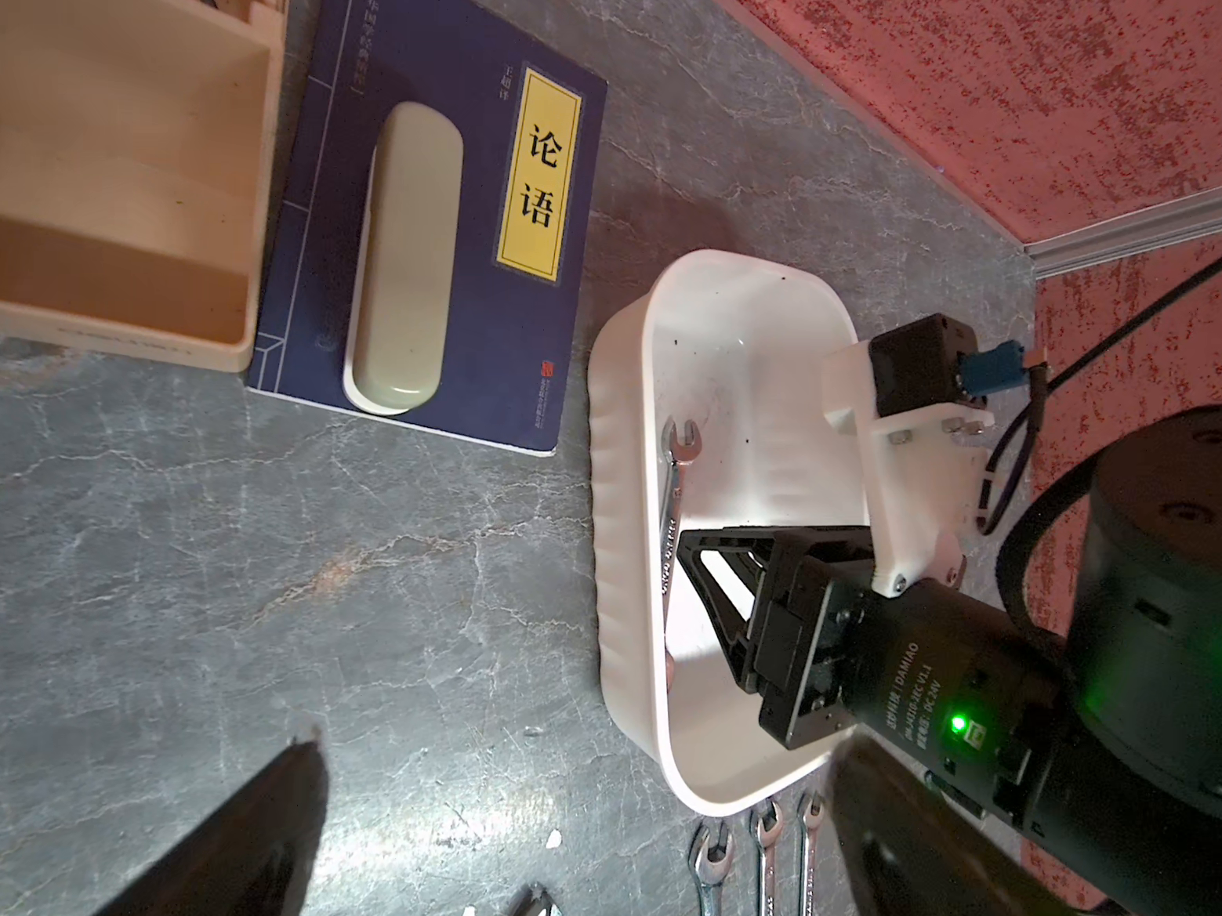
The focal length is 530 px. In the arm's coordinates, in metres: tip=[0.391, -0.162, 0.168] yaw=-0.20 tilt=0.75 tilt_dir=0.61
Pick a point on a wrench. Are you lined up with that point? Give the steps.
Wrench: at (707, 853)
Where the gripper would land if lowered straight down: (381, 608)
Offset right in the picture ≈ 0.190 m
Offset up in the picture ≈ -0.159 m
Picture right, in the arm's axes = (cos(yaw), sin(yaw)) = (cos(-0.20), sin(-0.20)) = (0.980, -0.199)
Picture up, in the arm's axes = (-sin(yaw), cos(yaw)) = (0.199, 0.980)
Move = offset right × picture right + offset up × picture up = 0.190 × (0.980, -0.199) + (-0.159) × (0.199, 0.980) = (0.155, -0.194) m
New position = tip + move = (0.391, -0.162) + (0.155, -0.194) = (0.546, -0.356) m
Length of the move = √(0.155² + (-0.194)²) = 0.248 m
Lined up (within 0.02 m)? 0.248 ≥ 0.02, so no
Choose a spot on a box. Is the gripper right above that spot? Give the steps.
Box: at (54, 139)
Where the gripper would land if lowered straight down: (381, 608)
Offset right in the picture ≈ -0.105 m
Offset up in the picture ≈ 0.153 m
Picture right, in the arm's axes = (cos(yaw), sin(yaw)) = (cos(-0.20), sin(-0.20)) = (0.980, -0.199)
Picture up, in the arm's axes = (-sin(yaw), cos(yaw)) = (0.199, 0.980)
Move = offset right × picture right + offset up × picture up = -0.105 × (0.980, -0.199) + 0.153 × (0.199, 0.980) = (-0.072, 0.171) m
New position = tip + move = (0.391, -0.162) + (-0.072, 0.171) = (0.319, 0.009) m
Length of the move = √((-0.072)² + 0.171²) = 0.186 m
Lined up (within 0.02 m)? 0.186 ≥ 0.02, so no
